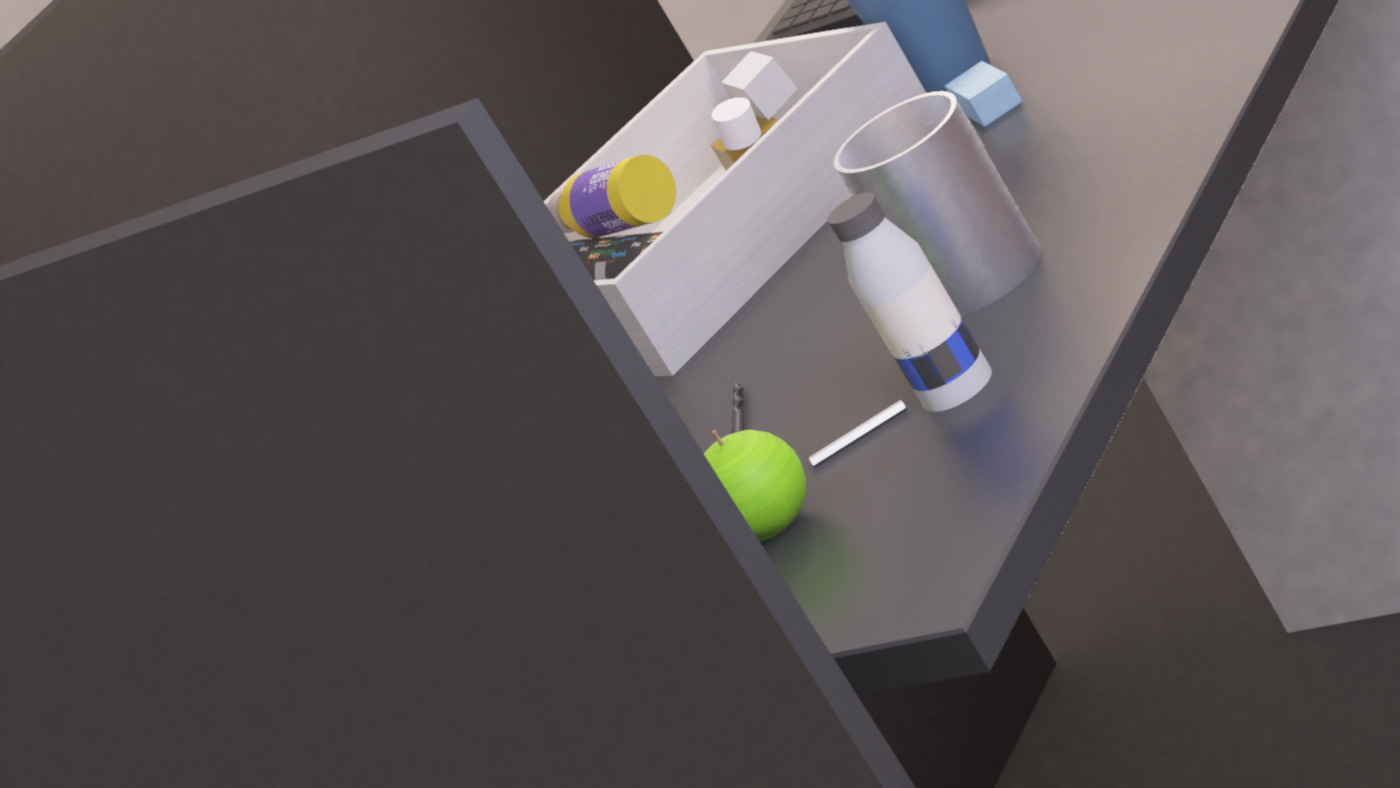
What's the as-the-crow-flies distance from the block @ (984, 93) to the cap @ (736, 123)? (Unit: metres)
0.18
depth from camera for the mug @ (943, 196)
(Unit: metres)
1.97
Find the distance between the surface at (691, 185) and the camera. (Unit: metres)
2.42
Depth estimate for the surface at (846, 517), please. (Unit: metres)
1.86
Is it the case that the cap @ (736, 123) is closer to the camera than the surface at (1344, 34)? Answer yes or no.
yes
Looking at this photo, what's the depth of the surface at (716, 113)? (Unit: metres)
2.31
